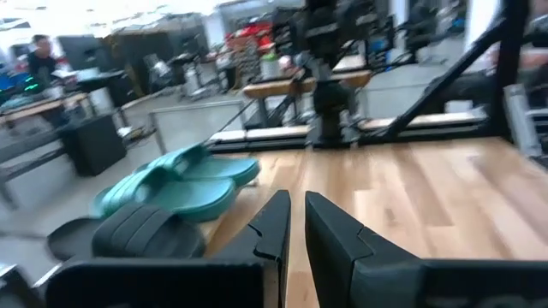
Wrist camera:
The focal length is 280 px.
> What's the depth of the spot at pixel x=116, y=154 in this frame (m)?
Its depth is about 3.526 meters.
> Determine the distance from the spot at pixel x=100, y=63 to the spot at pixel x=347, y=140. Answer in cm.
Around 459.5 centimeters.
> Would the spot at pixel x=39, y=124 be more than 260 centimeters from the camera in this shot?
Yes
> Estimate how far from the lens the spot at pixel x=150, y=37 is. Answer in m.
That's 4.842 meters.
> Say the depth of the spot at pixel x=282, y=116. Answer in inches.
I'd estimate 84.7 inches.
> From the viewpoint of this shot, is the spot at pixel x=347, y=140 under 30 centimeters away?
No
